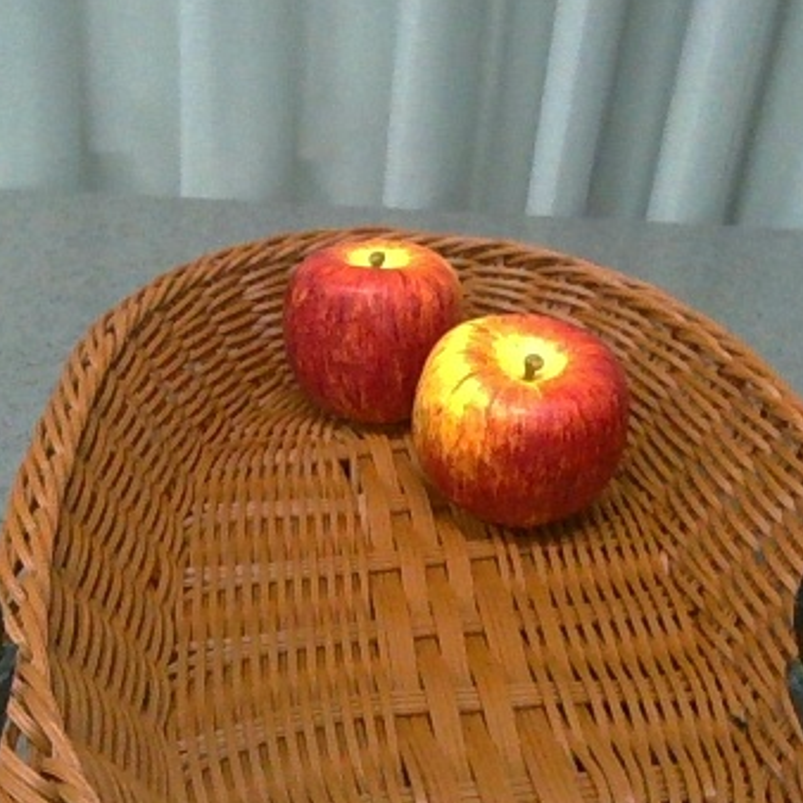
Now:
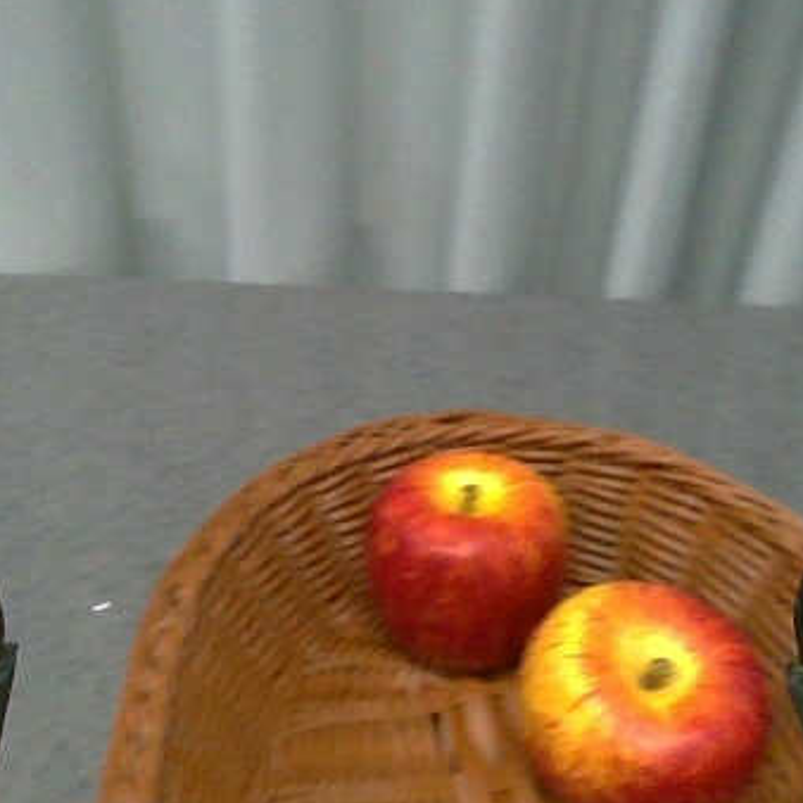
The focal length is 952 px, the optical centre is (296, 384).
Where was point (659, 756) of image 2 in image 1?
[527, 416]
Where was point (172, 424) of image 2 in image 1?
[119, 286]
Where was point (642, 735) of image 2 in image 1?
[513, 402]
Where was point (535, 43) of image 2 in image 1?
out of view
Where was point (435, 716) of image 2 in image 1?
[345, 461]
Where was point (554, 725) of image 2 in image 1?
[440, 411]
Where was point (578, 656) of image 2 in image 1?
[461, 352]
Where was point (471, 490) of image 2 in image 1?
[377, 256]
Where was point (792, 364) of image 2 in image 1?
[691, 261]
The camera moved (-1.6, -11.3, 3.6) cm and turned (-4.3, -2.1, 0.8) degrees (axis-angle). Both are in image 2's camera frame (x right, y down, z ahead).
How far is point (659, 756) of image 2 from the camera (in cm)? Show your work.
In image 1: (527, 416)
Lens distortion: small
With the camera's turn undone = (527, 416) rotated by (4.3, 2.1, -0.8) degrees = (564, 341)
Disparity in y = 341 − 756 = -415 px
Pixels from centre = 341 − 384 = -43 px
Depth = (focal length × move down − pixels from centre × move ahead) ÷ disparity = (952 × (-11.3) − (-43) × 3.6) ÷ (-415) = (-10757.6 − (-154.8)) ÷ (-415) = -10602.8 ÷ (-415) = 25.5 cm
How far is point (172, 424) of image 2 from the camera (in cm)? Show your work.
In image 1: (119, 286)
Lens distortion: small
With the camera's turn undone = (119, 286) rotated by (4.3, 2.1, -0.8) degrees = (151, 216)
Disparity in y = 216 − 424 = -208 px
Pixels from centre = 216 − 384 = -168 px
Depth = (focal length × move down − pixels from centre × move ahead) ÷ disparity = (952 × (-11.3) − (-168) × 3.6) ÷ (-208) = (-10757.6 − (-604.8)) ÷ (-208) = -10152.8 ÷ (-208) = 48.8 cm
